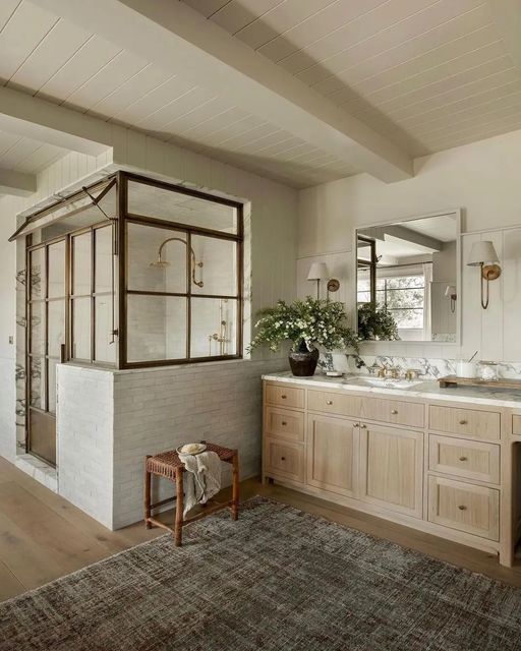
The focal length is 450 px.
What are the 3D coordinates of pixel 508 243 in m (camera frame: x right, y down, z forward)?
(1.66, -0.55, 2.98)

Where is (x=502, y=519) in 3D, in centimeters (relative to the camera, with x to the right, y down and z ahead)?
(135, 108, 249)

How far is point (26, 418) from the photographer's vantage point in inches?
162

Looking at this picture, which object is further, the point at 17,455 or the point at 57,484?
the point at 17,455

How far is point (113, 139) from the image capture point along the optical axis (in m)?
2.83

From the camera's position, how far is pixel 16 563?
2.45 meters

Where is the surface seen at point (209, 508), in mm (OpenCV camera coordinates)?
(-354, 1257, 3068)

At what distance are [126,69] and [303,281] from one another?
2.36 meters

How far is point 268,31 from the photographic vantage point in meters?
1.93

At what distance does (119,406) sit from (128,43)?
2.04m

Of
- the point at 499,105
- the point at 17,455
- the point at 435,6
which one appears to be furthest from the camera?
the point at 17,455

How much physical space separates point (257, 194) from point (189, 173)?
723mm

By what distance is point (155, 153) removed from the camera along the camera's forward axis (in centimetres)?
307

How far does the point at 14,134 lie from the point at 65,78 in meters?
0.95

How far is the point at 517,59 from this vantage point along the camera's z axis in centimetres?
208

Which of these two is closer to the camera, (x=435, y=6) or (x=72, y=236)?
(x=435, y=6)

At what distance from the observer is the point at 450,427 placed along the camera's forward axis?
2.67m

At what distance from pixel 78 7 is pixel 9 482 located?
11.5 feet

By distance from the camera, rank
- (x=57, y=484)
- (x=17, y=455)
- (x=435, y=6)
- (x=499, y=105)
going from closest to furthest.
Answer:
(x=435, y=6)
(x=499, y=105)
(x=57, y=484)
(x=17, y=455)

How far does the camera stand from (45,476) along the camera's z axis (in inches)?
142

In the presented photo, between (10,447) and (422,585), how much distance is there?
3.77 m

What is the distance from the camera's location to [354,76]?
2295 mm

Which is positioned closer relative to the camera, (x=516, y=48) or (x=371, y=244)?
(x=516, y=48)
